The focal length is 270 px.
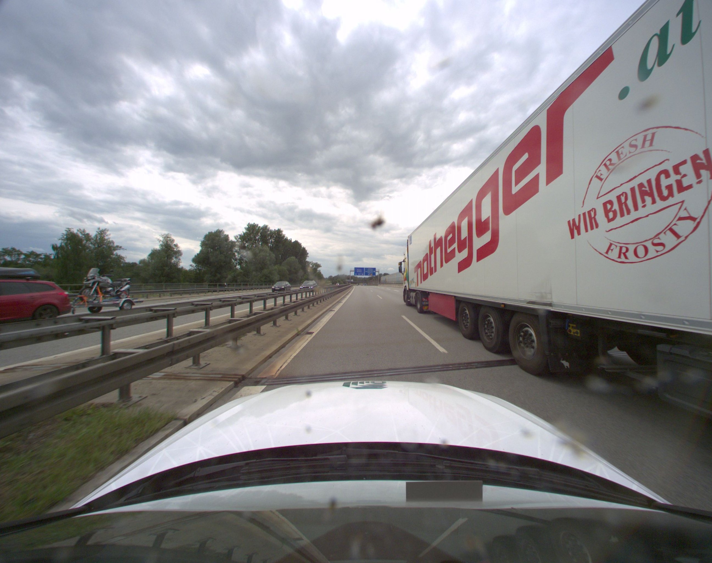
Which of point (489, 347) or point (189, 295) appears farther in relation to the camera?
point (189, 295)

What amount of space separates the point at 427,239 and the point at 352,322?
4.33 meters

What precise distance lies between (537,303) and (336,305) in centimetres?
1493

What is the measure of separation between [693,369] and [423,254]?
8701 millimetres

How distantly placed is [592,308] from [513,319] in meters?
1.76

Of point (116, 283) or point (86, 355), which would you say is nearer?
point (86, 355)

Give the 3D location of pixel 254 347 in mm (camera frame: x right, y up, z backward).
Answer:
(-2420, -1503, -6039)

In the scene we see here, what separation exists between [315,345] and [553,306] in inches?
194

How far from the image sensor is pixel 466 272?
658 cm

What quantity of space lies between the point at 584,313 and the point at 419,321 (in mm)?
7098

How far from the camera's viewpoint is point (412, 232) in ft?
43.8

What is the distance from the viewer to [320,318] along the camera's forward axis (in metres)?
11.5

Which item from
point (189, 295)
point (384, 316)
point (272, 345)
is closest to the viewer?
point (272, 345)

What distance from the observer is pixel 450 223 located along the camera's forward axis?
25.0 ft

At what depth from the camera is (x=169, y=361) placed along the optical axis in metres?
3.32

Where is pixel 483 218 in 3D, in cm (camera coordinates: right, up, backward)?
(255, 125, -556)

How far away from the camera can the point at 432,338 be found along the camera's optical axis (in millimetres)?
7122

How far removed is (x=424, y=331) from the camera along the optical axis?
8.04 metres

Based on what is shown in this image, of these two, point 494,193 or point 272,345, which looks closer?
point 494,193

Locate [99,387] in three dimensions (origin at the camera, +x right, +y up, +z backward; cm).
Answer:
(-244, -98, -248)

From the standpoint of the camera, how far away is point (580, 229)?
311 centimetres

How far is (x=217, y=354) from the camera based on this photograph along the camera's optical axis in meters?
5.26

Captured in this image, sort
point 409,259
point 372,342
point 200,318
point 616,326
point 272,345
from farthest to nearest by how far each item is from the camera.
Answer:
point 409,259
point 200,318
point 372,342
point 272,345
point 616,326
